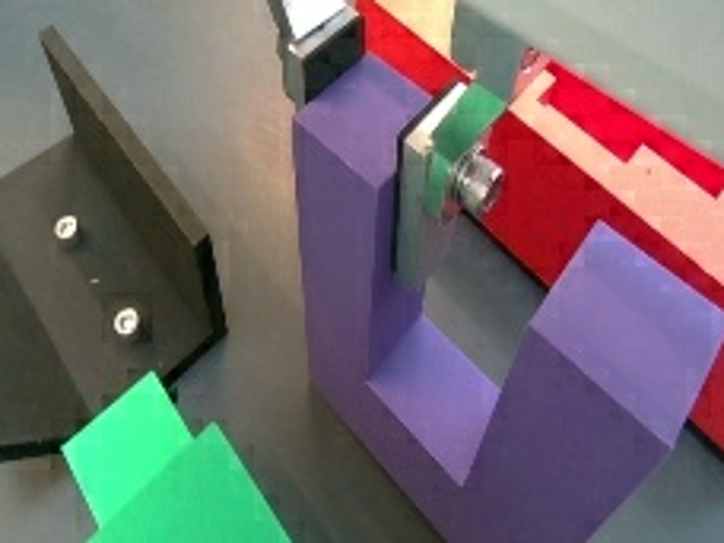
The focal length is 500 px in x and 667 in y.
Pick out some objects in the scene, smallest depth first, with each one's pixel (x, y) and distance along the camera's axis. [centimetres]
1. green block: [477, 109]; 11.6 cm
2. green block: [125, 446]; 14.3 cm

